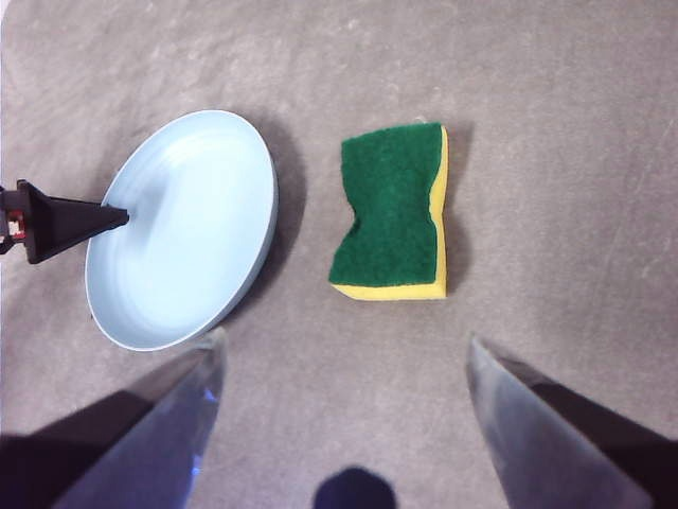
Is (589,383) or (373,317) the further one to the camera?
(373,317)

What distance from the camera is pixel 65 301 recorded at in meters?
0.46

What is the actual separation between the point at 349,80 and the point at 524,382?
0.31 meters

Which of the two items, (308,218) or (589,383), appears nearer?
(589,383)

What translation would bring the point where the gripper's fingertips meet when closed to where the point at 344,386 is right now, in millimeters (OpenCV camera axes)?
(-1, 56, 158)

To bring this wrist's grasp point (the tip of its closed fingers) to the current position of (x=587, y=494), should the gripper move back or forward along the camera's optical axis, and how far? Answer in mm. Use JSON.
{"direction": "back", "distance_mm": 58}

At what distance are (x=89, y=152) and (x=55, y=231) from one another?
0.19 m

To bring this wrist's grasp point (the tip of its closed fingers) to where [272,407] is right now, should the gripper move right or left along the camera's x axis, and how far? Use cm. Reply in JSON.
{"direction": "left", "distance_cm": 4.9}

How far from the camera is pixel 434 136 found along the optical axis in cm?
27.8

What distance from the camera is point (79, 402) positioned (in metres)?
0.41

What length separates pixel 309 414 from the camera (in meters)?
0.30

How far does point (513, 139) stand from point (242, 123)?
0.21 meters

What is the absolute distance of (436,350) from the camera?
271 mm

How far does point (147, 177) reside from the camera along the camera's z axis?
1.464 feet

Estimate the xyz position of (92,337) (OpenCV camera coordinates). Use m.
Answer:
(-0.224, 0.074, 0.422)

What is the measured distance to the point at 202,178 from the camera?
0.41 metres

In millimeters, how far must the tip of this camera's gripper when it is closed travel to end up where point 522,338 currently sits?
150

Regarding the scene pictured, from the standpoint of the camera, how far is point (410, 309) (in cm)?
28.7

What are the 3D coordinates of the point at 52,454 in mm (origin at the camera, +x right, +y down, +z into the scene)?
(-37, 25, 60)

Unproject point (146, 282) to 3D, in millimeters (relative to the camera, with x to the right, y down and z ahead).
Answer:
(-170, 25, 406)

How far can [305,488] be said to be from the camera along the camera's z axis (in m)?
0.28

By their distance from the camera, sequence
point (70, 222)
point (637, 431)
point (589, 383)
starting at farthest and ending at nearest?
1. point (70, 222)
2. point (589, 383)
3. point (637, 431)

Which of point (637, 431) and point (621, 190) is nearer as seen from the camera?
point (637, 431)

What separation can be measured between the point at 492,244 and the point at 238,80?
286mm

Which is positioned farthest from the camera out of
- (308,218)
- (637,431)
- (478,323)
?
(308,218)

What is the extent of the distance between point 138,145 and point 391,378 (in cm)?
35.8

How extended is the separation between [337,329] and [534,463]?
22.0 cm
